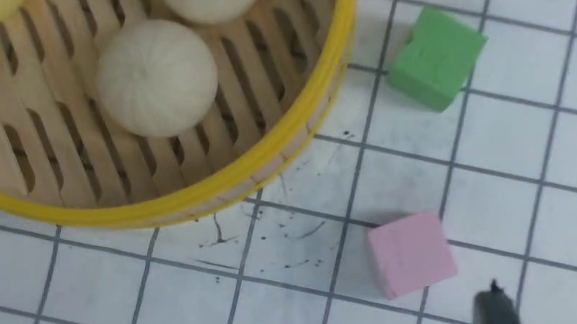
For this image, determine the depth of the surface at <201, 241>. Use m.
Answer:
0.345
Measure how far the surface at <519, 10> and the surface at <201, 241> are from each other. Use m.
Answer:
0.208
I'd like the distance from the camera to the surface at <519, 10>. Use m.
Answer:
0.341
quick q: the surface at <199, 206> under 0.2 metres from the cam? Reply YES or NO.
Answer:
NO.
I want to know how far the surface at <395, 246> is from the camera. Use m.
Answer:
0.300
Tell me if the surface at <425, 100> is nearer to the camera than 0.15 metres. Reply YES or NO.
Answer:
NO.
